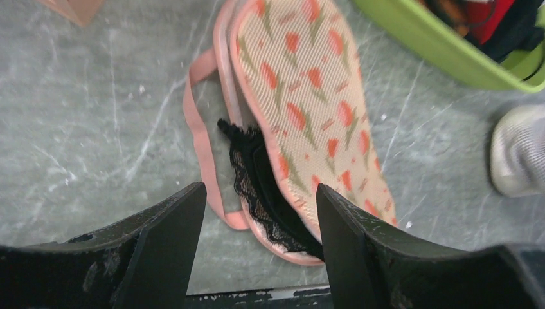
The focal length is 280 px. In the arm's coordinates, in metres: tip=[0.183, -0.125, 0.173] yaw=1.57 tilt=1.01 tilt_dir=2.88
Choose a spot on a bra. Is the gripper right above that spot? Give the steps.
Bra: pixel (257, 187)
Going straight down, the gripper lands at: (209, 181)
Gap right in the image ≈ 0.037 m
Gap up in the image ≈ -0.003 m
Image right, in the arm's axes = (cos(yaw), sin(yaw)) = (cos(1.57), sin(1.57)) = (0.001, 1.000)
Image up, in the arm's axes = (-sin(yaw), cos(yaw)) = (-1.000, 0.001)
Move = gap right × image right + gap up × image up = 0.037 × (0.001, 1.000) + (-0.003) × (-1.000, 0.001) = (0.003, 0.037) m
Target = tip + move = (0.183, -0.125) + (0.003, 0.037) = (0.186, -0.088) m
Distance to move = √(0.003² + 0.037²) = 0.037 m
Lined up (within 0.02 m)? 0.037 ≥ 0.02, so no
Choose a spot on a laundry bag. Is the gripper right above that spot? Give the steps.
Laundry bag: pixel (308, 96)
Going straight down, the gripper lands at: (209, 181)
Gap right in the image ≈ 0.093 m
Gap up in the image ≈ 0.091 m
Image right, in the arm's axes = (cos(yaw), sin(yaw)) = (cos(1.57), sin(1.57)) = (0.001, 1.000)
Image up, in the arm's axes = (-sin(yaw), cos(yaw)) = (-1.000, 0.001)
Move = gap right × image right + gap up × image up = 0.093 × (0.001, 1.000) + 0.091 × (-1.000, 0.001) = (-0.091, 0.093) m
Target = tip + move = (0.183, -0.125) + (-0.091, 0.093) = (0.092, -0.032) m
Distance to move = √((-0.091)² + 0.093²) = 0.130 m
Lined up (within 0.02 m)? 0.130 ≥ 0.02, so no
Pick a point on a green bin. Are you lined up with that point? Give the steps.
Green bin: pixel (443, 51)
Going straight down, the gripper lands at: (209, 181)
Gap right in the image ≈ 0.291 m
Gap up in the image ≈ 0.173 m
Image right, in the arm's axes = (cos(yaw), sin(yaw)) = (cos(1.57), sin(1.57)) = (0.001, 1.000)
Image up, in the arm's axes = (-sin(yaw), cos(yaw)) = (-1.000, 0.001)
Move = gap right × image right + gap up × image up = 0.291 × (0.001, 1.000) + 0.173 × (-1.000, 0.001) = (-0.173, 0.291) m
Target = tip + move = (0.183, -0.125) + (-0.173, 0.291) = (0.010, 0.166) m
Distance to move = √((-0.173)² + 0.291²) = 0.339 m
Lined up (within 0.02 m)? 0.339 ≥ 0.02, so no
